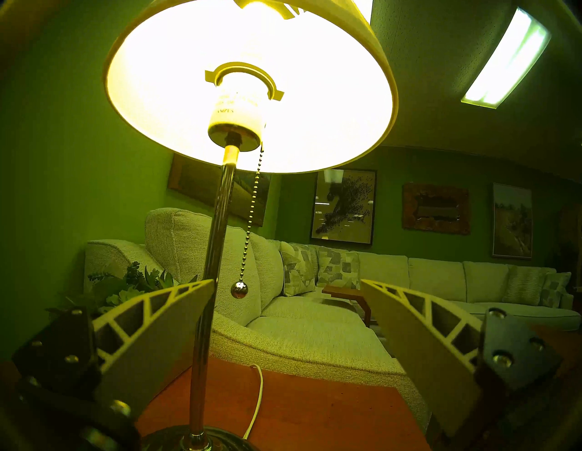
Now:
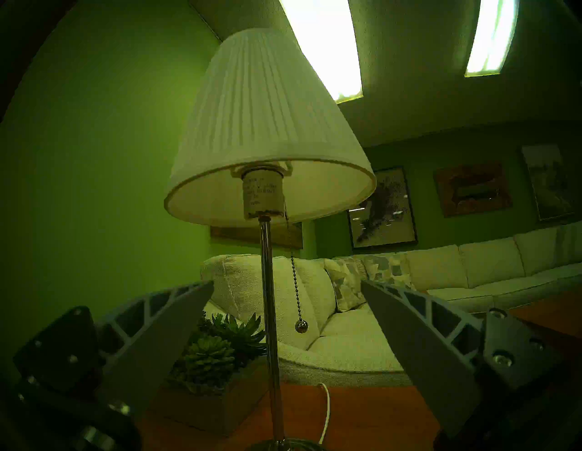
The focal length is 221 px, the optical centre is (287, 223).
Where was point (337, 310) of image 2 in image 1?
[282, 293]
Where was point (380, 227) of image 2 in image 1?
[340, 223]
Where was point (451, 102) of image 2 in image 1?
[439, 123]
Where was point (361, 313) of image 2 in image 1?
[306, 300]
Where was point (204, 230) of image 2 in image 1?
[161, 178]
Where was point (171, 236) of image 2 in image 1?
[120, 175]
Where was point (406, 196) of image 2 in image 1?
[371, 201]
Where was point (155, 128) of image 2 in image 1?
hidden
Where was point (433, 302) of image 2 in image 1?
on the gripper
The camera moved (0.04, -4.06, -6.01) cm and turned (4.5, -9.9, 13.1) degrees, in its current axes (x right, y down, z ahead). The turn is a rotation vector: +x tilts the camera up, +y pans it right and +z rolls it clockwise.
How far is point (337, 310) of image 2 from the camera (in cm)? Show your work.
Match in image 1: (282, 293)
Lens distortion: small
Without the rotation = (282, 293) rotated by (-4.5, 9.9, -13.1) degrees = (339, 309)
Shift in x = 339 − 337 = 2 px, too small to triangulate
Depth ≈ 171.3 cm
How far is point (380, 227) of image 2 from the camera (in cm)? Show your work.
Match in image 1: (340, 223)
Lens distortion: small
Without the rotation = (340, 223) rotated by (-4.5, 9.9, -13.1) degrees = (383, 224)
Shift in x = 383 − 380 = 3 px, too small to triangulate
Depth ≈ 270.6 cm
